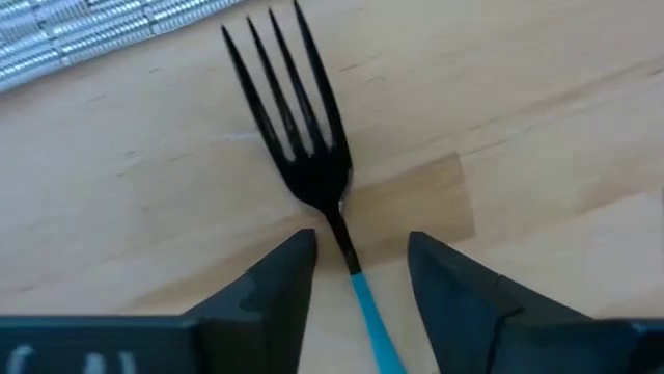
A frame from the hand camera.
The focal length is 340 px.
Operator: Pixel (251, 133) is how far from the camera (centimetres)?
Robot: Pixel (251, 133) sits about 10.3 centimetres away.
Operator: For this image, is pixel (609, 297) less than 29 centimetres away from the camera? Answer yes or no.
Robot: Yes.
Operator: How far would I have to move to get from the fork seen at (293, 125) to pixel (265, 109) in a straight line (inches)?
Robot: ~0.4 inches
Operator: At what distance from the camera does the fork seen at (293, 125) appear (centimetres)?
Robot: Estimated at 10.2 centimetres.
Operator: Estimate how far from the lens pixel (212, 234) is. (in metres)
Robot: It's 0.112 metres away.
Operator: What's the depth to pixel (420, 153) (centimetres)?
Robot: Somewhere near 11.0 centimetres.
